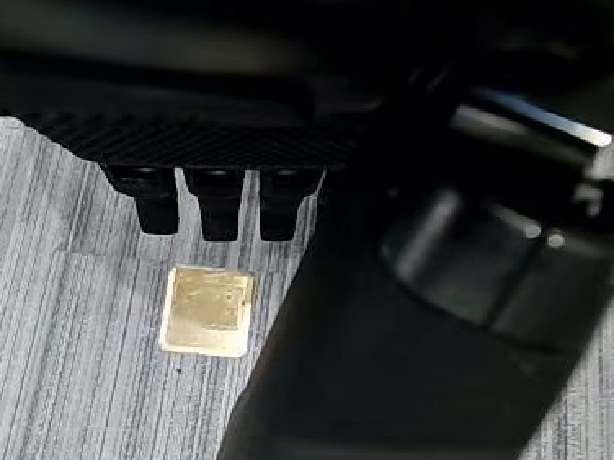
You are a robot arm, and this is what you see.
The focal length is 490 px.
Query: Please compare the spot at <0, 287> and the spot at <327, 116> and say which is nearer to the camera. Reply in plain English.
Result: Of the spot at <0, 287> and the spot at <327, 116>, the one in front from the camera's view is the spot at <327, 116>.
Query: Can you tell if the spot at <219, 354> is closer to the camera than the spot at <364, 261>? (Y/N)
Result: N
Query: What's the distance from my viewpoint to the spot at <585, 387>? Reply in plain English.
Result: From the lens, the spot at <585, 387> is about 622 millimeters away.
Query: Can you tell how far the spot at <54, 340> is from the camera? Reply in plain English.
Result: The photo places the spot at <54, 340> at a depth of 600 millimeters.
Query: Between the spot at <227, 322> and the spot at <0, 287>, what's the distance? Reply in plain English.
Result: Measured in 3D, the distance from the spot at <227, 322> to the spot at <0, 287> is 313 millimeters.
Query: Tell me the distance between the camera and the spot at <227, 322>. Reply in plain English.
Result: The distance from the camera to the spot at <227, 322> is 625 millimeters.
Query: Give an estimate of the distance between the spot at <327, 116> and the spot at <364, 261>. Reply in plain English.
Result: The spot at <364, 261> lies at a distance from the spot at <327, 116> of about 21 millimeters.
